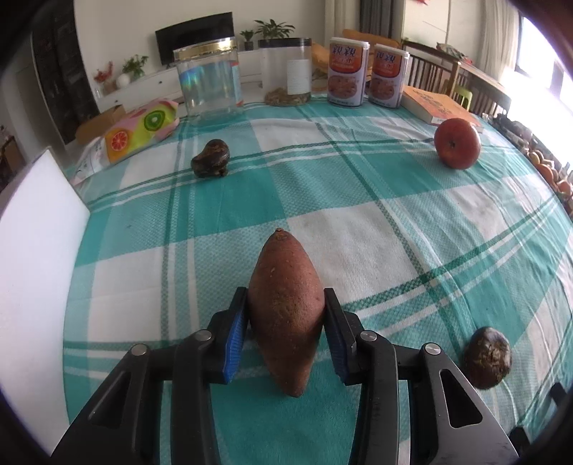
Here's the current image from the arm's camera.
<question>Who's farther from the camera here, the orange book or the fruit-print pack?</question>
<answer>The orange book.</answer>
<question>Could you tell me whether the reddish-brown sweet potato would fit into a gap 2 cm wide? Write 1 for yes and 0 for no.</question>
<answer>0</answer>
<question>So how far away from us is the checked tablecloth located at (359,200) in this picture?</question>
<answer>17.9 cm.</answer>
